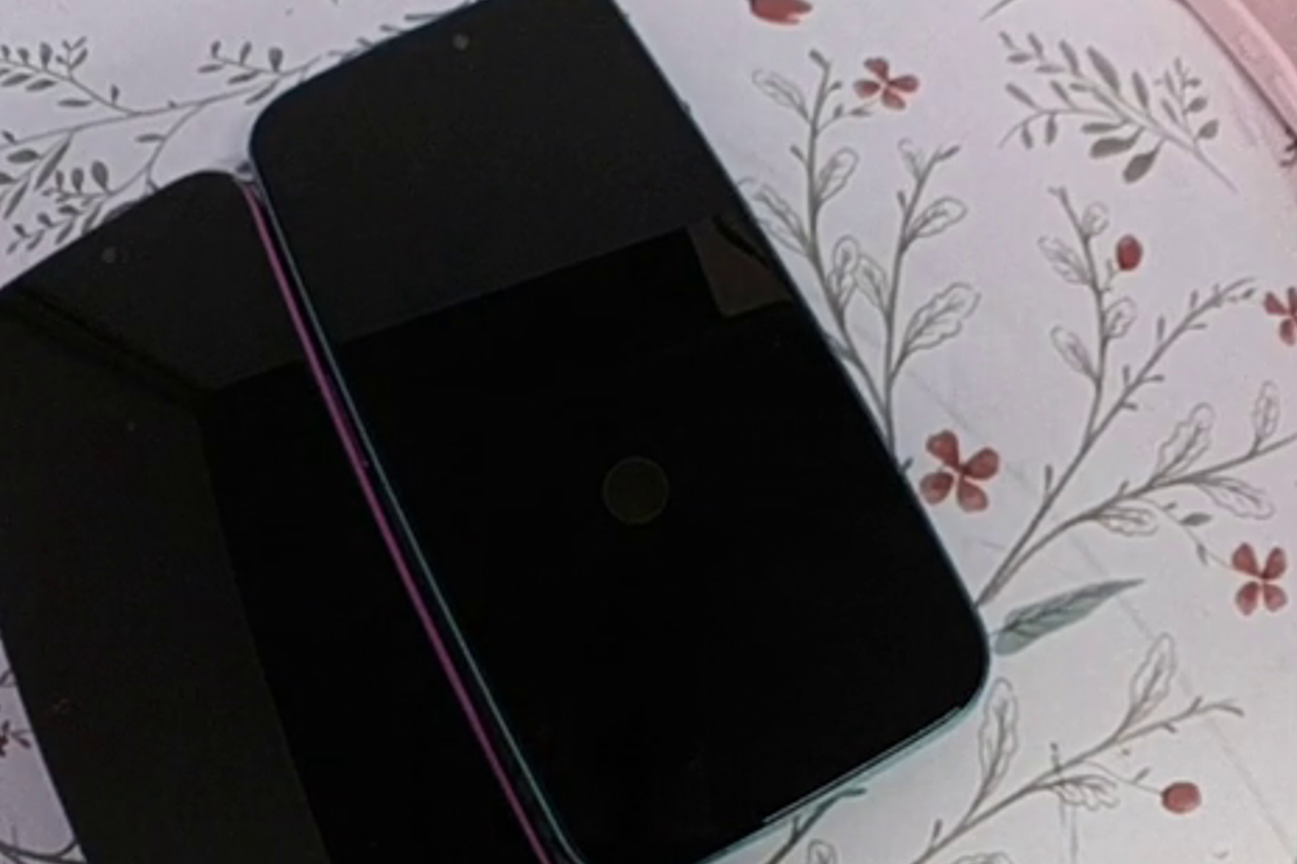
The estimated width of the phone at pixel (x=691, y=571) is 7.1 centimetres.
